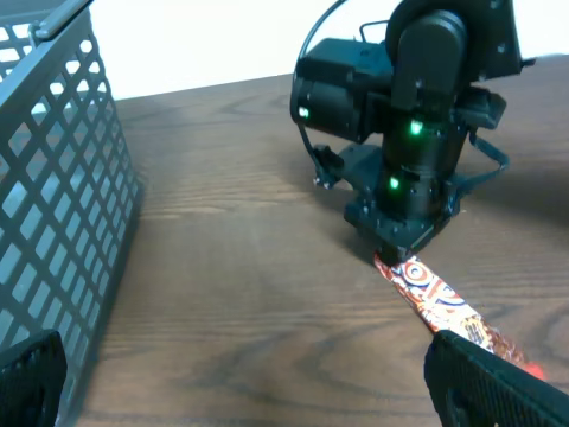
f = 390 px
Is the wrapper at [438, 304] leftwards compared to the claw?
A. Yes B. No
B
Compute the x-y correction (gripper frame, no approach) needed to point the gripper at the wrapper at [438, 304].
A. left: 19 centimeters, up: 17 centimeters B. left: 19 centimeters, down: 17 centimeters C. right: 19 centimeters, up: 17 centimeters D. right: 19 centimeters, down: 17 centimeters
D
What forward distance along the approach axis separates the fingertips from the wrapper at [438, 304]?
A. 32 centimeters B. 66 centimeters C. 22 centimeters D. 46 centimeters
C
